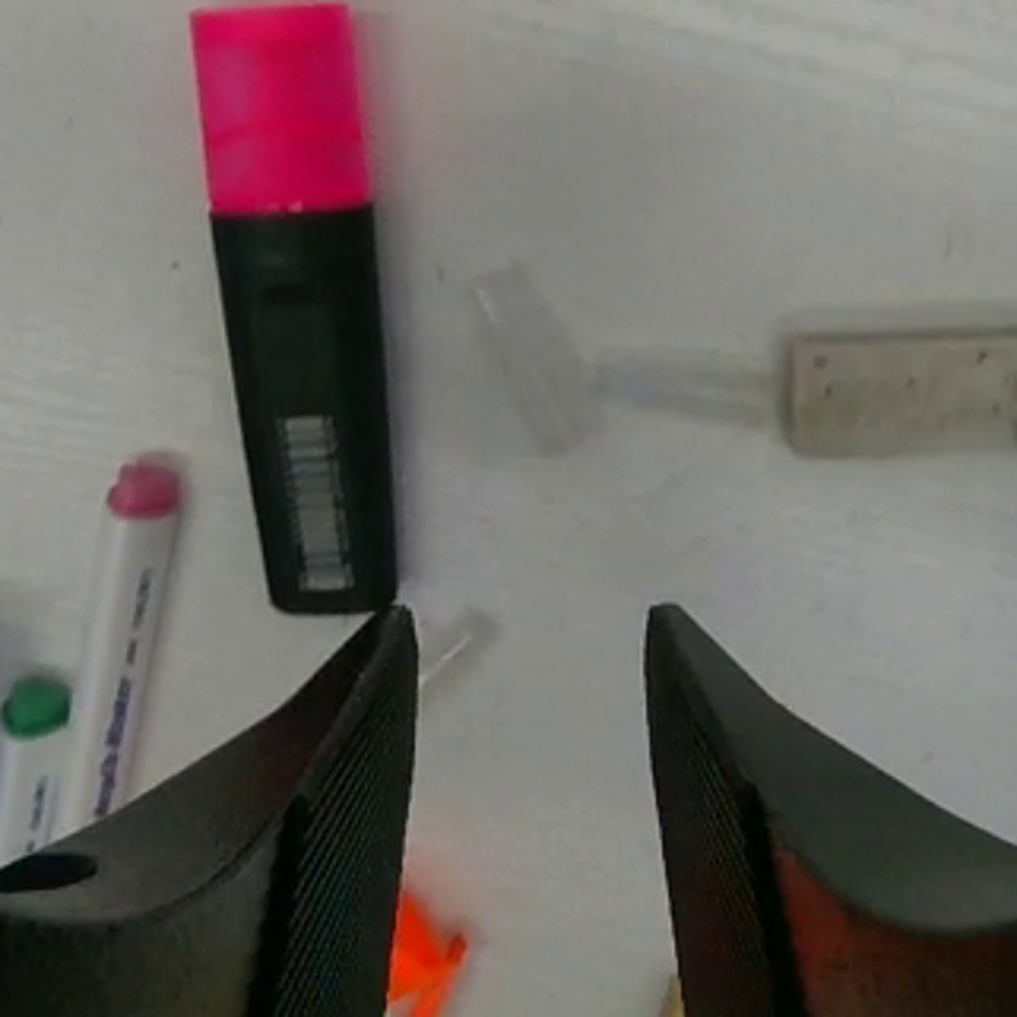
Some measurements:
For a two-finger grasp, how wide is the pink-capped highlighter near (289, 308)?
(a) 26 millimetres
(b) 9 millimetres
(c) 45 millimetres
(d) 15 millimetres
a
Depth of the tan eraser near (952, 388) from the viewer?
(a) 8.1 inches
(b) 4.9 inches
a
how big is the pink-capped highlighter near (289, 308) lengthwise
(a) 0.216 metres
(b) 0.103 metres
b
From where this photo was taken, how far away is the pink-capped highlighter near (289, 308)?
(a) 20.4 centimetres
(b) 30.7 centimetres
a
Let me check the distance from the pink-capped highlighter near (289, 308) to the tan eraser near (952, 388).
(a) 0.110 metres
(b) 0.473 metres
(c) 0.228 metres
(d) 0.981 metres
a
